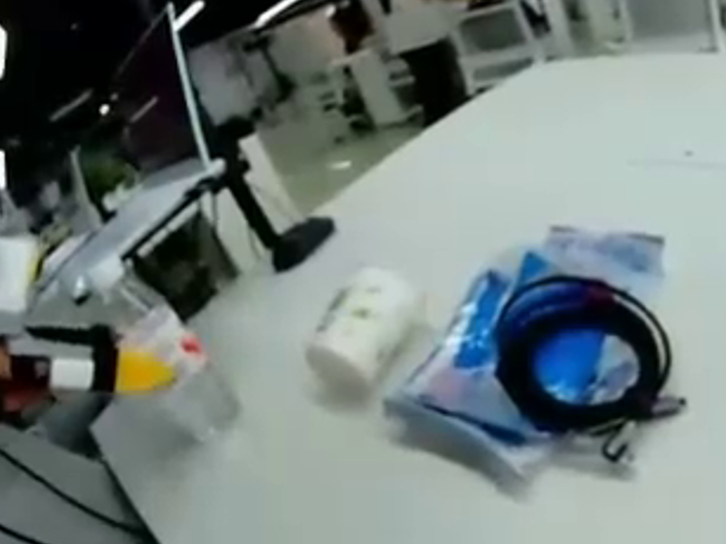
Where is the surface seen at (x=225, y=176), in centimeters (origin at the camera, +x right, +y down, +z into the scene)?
(-22.8, -16.2, 79.9)

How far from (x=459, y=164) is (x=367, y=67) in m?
3.669

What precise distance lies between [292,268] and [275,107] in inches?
192.04

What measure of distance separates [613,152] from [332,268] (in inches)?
14.16

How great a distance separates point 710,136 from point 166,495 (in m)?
0.690

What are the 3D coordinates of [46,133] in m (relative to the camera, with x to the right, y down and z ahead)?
(-3.167, -1.489, 4.121)

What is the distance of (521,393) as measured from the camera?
0.251 m

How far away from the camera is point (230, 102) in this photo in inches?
199.50

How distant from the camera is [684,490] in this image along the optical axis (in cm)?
18.8

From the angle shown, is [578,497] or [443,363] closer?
[578,497]

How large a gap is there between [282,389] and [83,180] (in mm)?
1241

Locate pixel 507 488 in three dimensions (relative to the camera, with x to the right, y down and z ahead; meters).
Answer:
(0.076, 0.116, 0.242)

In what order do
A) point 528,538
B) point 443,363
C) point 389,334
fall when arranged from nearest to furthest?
point 528,538 → point 443,363 → point 389,334

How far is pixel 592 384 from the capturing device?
26.3 cm

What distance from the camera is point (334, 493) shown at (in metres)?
0.294

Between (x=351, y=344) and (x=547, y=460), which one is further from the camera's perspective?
(x=351, y=344)

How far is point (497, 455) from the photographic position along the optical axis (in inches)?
9.55

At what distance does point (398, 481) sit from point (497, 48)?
2920 mm

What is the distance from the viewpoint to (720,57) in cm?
75.3

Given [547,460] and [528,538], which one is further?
[547,460]

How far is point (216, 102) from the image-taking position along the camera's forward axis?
504.7 cm

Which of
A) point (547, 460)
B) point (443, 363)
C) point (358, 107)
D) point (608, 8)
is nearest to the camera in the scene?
point (547, 460)

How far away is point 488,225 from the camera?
1.630 feet
